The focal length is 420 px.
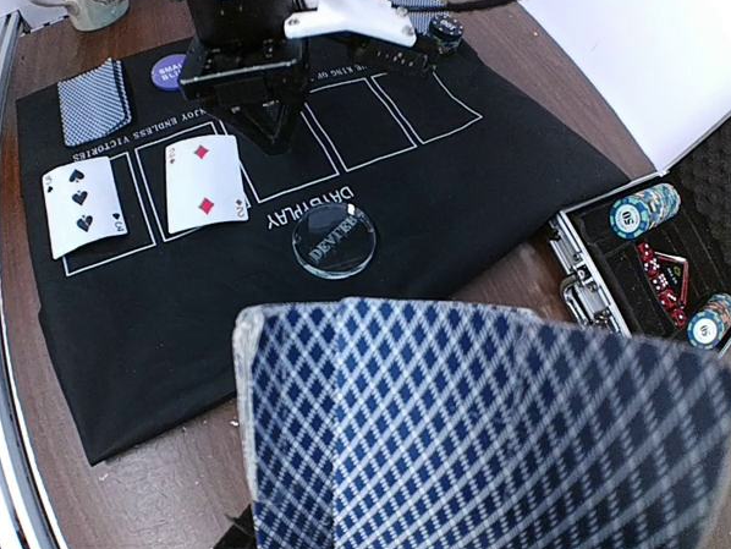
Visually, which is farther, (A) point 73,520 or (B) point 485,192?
(B) point 485,192

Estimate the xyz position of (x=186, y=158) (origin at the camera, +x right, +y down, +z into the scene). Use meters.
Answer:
(-0.144, -0.093, 0.303)

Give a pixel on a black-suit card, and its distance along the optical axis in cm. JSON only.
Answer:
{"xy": [82, 203], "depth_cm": 25.8}

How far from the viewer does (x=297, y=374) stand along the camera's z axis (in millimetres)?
62

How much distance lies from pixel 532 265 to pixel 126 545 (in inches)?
14.83

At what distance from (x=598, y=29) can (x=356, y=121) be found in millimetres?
388

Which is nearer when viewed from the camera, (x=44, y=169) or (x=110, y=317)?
(x=110, y=317)

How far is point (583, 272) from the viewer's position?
0.992ft

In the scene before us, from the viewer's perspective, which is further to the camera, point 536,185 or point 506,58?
point 506,58

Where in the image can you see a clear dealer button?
(333,245)

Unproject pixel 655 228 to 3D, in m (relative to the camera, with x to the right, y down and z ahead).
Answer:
(0.311, -0.051, 0.369)

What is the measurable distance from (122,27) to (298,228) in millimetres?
341

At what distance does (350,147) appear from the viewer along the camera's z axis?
340 mm

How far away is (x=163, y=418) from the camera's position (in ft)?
0.737

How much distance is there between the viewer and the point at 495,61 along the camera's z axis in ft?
1.430

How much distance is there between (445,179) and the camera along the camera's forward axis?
33.7 centimetres

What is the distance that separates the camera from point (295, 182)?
317 mm

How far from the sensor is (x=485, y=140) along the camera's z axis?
13.94 inches

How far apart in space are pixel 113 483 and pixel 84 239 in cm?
16.8
